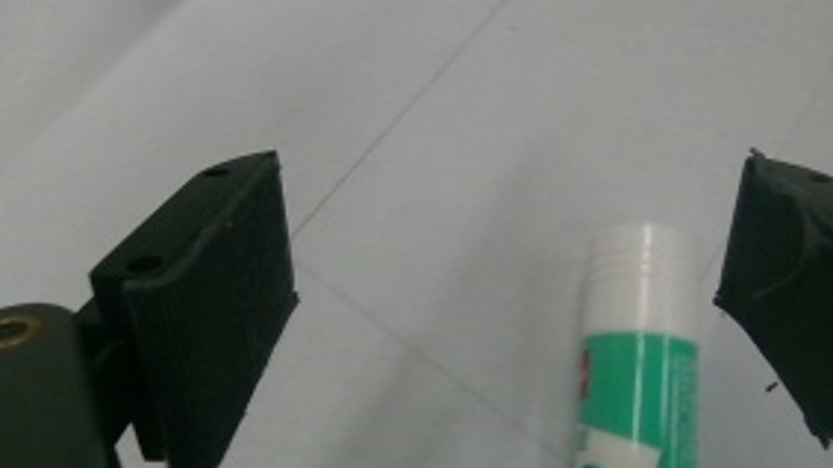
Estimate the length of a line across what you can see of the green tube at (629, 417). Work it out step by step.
Real size ≈ 2.2 cm
Edges: (580, 415), (692, 420)
Size in the image = √((692 - 580)² + (420 - 415)²) = 112 px
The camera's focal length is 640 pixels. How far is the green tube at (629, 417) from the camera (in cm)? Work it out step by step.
Depth = focal length × real size / size in the image = 640 × 2.2 / 112 = 12.6 cm
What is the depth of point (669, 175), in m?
0.173
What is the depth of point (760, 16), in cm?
19.2
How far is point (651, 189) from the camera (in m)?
0.171
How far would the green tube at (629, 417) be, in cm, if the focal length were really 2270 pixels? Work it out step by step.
Depth = focal length × real size / size in the image = 2270 × 2.2 / 112 = 44.6 cm
